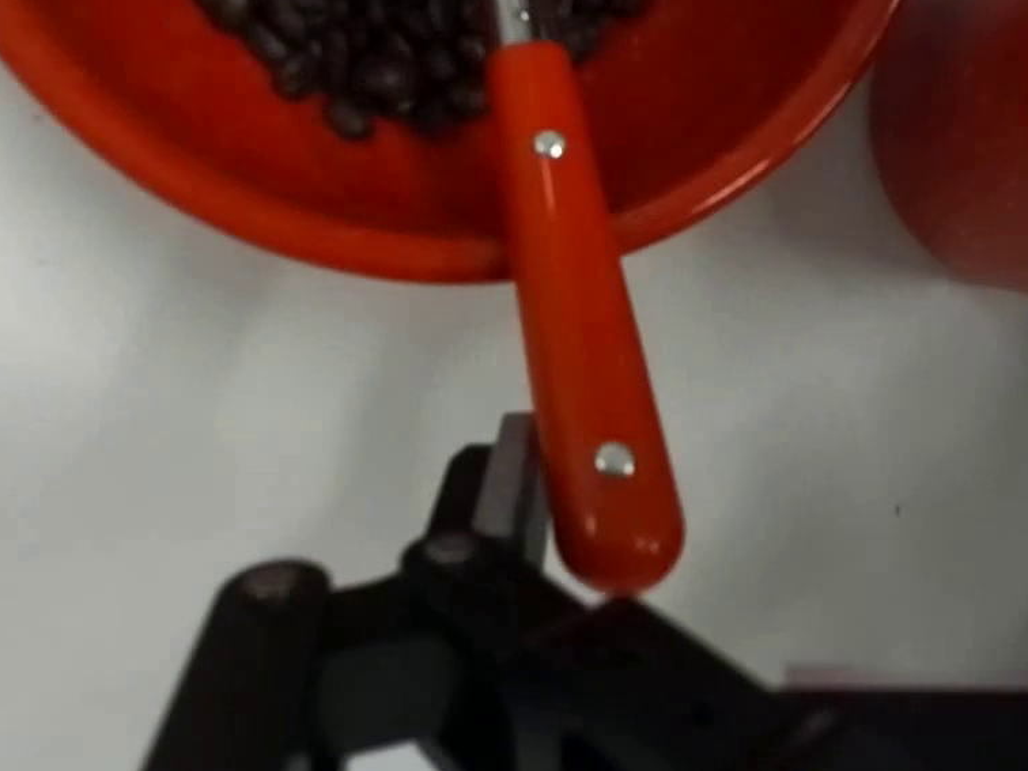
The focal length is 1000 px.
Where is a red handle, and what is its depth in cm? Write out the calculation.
Pixel: (600, 430)
Opposite edges: (524, 329), (629, 307)
Apparent size = √((629 − 524)² + (329 − 307)²) = 107 px
Physical size ≈ 1.5 cm
Depth = focal length × physical size ÷ apparent size = 1000 × 1.5 ÷ 107 = 14.0 cm
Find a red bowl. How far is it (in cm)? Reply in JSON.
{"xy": [720, 76], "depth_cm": 18.7}
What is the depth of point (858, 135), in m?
0.223
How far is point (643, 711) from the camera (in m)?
0.085
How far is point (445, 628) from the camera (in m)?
0.107
